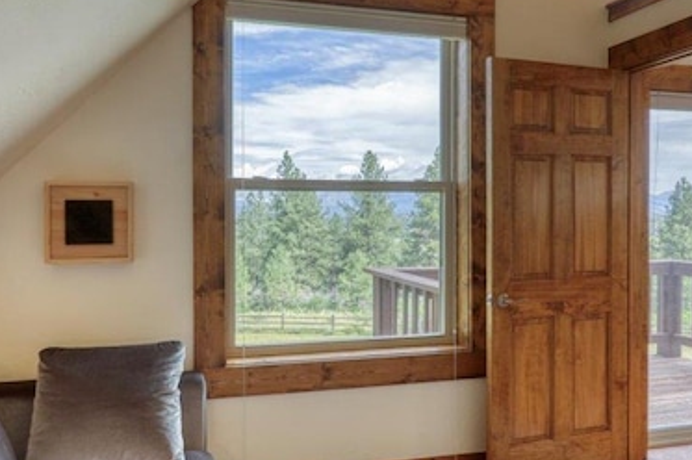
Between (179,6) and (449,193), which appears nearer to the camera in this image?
(179,6)

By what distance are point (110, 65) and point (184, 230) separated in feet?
2.44

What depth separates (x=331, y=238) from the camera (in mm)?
2684

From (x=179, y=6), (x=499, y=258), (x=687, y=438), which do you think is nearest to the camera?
(x=179, y=6)

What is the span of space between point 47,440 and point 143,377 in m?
0.35

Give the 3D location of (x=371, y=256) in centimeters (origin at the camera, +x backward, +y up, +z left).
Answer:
(-275, -13, -12)

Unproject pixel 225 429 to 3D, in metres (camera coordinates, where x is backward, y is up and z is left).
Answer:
(-2.46, -0.89, 0.55)

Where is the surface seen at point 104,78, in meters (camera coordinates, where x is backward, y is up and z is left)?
(-2.25, 0.63, 1.01)

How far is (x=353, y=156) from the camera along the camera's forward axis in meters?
2.71

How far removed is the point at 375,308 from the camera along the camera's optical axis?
279 cm

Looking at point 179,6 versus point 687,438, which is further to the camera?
point 687,438

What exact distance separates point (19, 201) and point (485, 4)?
2.36 meters

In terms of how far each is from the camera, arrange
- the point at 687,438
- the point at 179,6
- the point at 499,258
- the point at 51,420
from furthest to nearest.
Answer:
the point at 687,438 > the point at 499,258 > the point at 179,6 > the point at 51,420

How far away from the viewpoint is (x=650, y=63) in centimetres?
283

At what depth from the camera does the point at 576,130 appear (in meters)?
2.83

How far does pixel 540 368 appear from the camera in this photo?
277 cm

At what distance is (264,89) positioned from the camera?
2563mm

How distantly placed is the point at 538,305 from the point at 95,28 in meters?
2.25

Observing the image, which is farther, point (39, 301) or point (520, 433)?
point (520, 433)

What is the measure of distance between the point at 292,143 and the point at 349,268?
66 centimetres

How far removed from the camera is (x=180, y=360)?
2.07 metres

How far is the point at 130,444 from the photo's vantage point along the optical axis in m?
1.82

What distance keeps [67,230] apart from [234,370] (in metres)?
0.93
